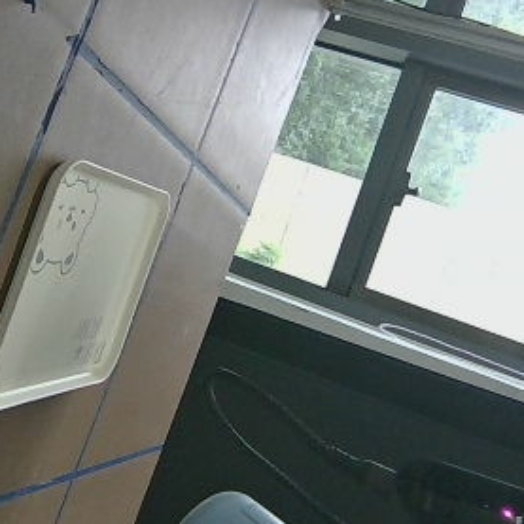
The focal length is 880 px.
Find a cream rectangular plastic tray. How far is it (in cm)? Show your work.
Position in the image: (101, 222)
Opposite edges: (37, 398), (116, 173)
Size in pixels = √((116 − 37)² + (398 − 173)²) = 238 px
Real size ≈ 22.4 cm
Depth = focal length × real size / size in pixels = 880 × 22.4 / 238 = 82.8 cm
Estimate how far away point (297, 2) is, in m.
1.288
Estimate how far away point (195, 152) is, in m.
1.061
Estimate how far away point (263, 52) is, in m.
1.194
